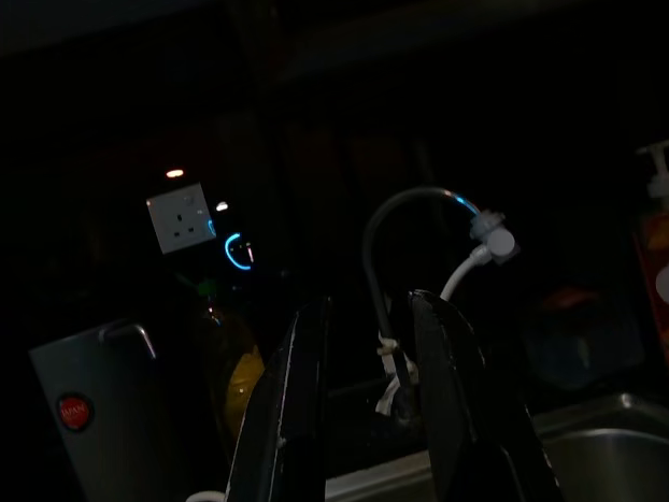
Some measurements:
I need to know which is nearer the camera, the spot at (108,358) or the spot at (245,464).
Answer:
spot at (245,464)
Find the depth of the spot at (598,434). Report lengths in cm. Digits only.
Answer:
47.9
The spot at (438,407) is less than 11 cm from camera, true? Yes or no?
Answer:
yes
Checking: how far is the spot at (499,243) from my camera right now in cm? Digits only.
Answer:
45.2
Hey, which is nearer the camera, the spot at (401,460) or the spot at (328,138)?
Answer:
spot at (401,460)
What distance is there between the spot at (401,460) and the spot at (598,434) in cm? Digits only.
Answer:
22.3
